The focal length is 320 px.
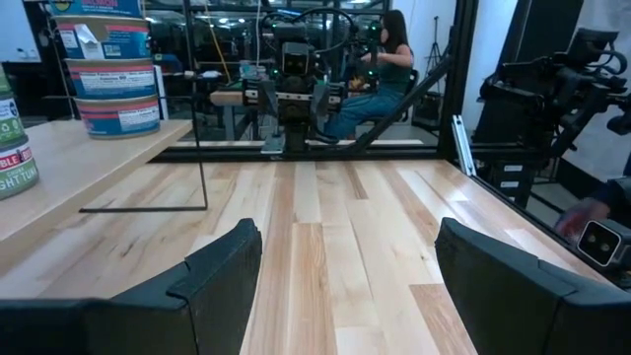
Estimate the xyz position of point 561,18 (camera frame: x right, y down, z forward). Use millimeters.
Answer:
(741, -495, 963)

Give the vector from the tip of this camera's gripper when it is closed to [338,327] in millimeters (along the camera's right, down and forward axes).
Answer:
(6, 101, 150)

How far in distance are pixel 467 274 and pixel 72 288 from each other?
351 millimetres

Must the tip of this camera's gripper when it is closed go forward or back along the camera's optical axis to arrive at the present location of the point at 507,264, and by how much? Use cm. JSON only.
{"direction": "back", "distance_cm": 3.9}

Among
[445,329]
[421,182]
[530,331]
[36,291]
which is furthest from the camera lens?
[421,182]

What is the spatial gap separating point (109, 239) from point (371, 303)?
30.3 centimetres

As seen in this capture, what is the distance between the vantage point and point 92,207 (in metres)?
0.434

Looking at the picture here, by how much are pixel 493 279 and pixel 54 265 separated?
0.404m

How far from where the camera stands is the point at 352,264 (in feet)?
1.080

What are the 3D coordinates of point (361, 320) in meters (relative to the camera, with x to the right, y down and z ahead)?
(0.036, 0.117, 0.266)

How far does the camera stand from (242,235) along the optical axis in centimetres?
9.2

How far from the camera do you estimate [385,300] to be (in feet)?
0.939

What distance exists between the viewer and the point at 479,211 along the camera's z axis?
0.424 m

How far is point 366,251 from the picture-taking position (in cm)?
34.8

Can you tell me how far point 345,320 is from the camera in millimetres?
266

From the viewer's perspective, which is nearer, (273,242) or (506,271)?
(506,271)

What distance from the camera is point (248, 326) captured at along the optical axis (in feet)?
0.851

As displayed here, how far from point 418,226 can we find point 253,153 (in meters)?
0.344

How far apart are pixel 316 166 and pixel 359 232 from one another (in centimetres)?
20.8

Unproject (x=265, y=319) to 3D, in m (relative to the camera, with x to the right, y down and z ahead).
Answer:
(-0.044, 0.116, 0.266)

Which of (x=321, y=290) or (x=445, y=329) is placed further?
(x=321, y=290)

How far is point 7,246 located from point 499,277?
22.8 centimetres

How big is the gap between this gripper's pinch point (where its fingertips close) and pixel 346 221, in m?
0.297

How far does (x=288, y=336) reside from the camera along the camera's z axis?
25.2 centimetres

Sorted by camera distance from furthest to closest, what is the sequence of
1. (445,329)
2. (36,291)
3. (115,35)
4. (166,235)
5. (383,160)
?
(383,160)
(166,235)
(115,35)
(36,291)
(445,329)

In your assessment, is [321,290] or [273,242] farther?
[273,242]

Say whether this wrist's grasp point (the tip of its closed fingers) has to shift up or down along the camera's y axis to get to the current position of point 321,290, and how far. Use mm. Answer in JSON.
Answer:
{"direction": "down", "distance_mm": 83}
